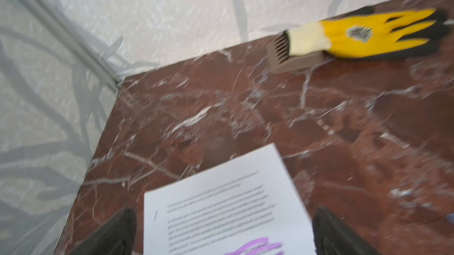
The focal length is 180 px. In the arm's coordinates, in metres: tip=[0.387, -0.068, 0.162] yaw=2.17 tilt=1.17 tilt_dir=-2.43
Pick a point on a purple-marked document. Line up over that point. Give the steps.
Purple-marked document: at (228, 223)
Where the gripper would land: (258, 245)
Offset right in the picture ~ -0.037 m
Offset up in the picture ~ 0.023 m
Picture right, in the arm's axes = (cos(yaw), sin(yaw)) = (cos(2.17), sin(2.17)) = (-0.564, 0.826)
Picture up, in the arm's axes = (-sin(yaw), cos(yaw)) = (-0.826, -0.564)
Move = offset right * picture right + offset up * picture up = -0.037 * (-0.564, 0.826) + 0.023 * (-0.826, -0.564) = (0.002, -0.044) m
New position = tip + move = (0.387, -0.068) + (0.002, -0.044) = (0.389, -0.112) m
Length of the move = sqrt(0.002**2 + (-0.044)**2) = 0.044 m
Lined up already (within 0.02 m)? 0.044 >= 0.02, so no
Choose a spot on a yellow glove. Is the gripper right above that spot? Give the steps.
Yellow glove: at (400, 34)
Where the gripper would land: (258, 245)
Offset right in the picture ~ 0.265 m
Offset up in the picture ~ 0.254 m
Picture right, in the arm's axes = (cos(yaw), sin(yaw)) = (cos(2.17), sin(2.17)) = (-0.564, 0.826)
Picture up, in the arm's axes = (-sin(yaw), cos(yaw)) = (-0.826, -0.564)
Move = offset right * picture right + offset up * picture up = 0.265 * (-0.564, 0.826) + 0.254 * (-0.826, -0.564) = (-0.359, 0.076) m
New position = tip + move = (0.387, -0.068) + (-0.359, 0.076) = (0.028, 0.008) m
Length of the move = sqrt((-0.359)**2 + 0.076**2) = 0.367 m
Lined up (within 0.02 m)? 0.367 >= 0.02, so no
